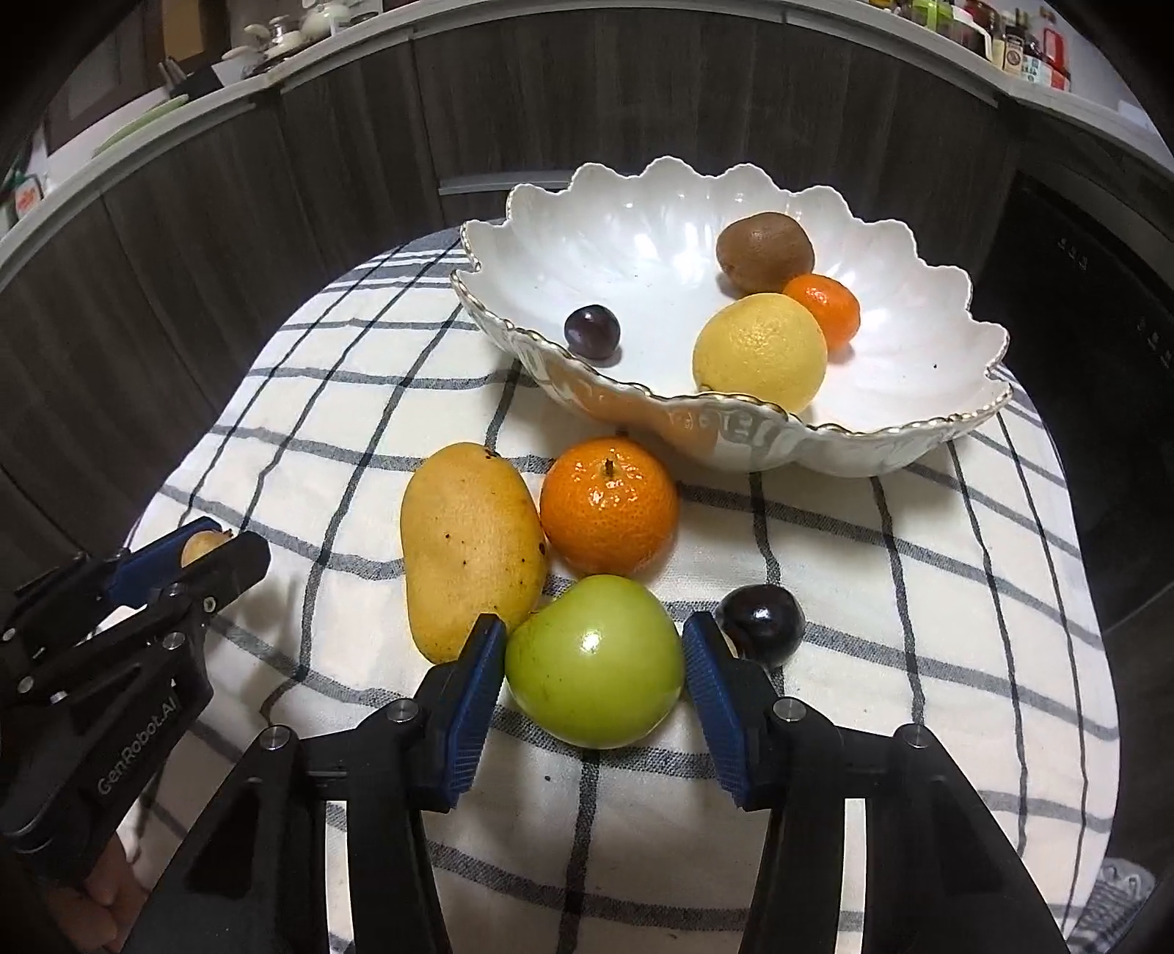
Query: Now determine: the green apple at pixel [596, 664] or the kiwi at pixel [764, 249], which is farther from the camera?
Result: the kiwi
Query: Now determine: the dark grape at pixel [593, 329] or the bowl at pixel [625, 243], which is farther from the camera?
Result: the bowl
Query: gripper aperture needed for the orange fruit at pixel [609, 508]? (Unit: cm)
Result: 4.4 centimeters
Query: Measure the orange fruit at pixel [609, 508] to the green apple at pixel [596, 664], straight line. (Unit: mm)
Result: 54 millimeters
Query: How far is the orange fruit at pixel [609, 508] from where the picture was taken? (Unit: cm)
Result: 14.0 centimeters
